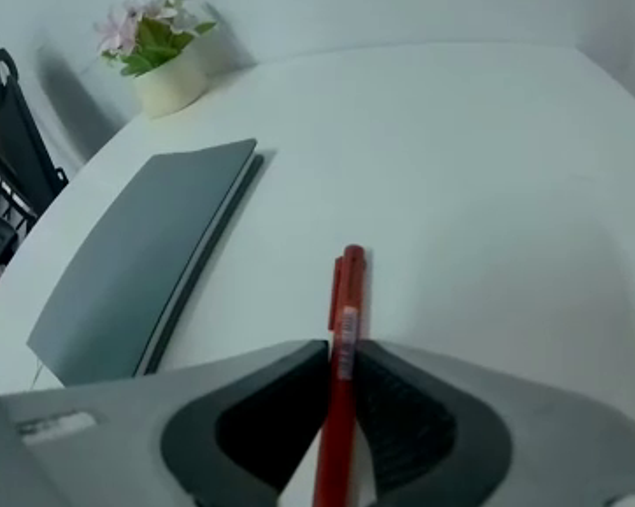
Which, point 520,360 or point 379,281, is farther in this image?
point 379,281

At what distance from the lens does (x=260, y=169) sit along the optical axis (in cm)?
22.3

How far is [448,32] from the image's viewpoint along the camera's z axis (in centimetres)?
28.8

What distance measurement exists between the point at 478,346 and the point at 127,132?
1.961 ft

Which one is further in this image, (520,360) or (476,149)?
(476,149)

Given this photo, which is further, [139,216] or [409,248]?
[139,216]

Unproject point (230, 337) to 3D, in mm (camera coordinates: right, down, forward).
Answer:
(-47, 47, 144)

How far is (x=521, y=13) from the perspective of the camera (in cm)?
22.0

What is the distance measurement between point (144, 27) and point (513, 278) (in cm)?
52.0

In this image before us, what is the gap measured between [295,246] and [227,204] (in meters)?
0.069

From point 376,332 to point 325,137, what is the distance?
0.175 meters

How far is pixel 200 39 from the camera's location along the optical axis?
40.6 cm

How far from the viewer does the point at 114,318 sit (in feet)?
0.530

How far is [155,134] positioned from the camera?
35.8 cm

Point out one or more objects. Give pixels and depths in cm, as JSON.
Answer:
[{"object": "red pen", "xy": [348, 283], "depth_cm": 13.4}]

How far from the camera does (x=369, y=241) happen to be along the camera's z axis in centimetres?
15.3

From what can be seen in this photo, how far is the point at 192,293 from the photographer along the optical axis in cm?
16.9

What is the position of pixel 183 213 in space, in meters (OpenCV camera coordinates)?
(-0.105, -0.029, 0.197)
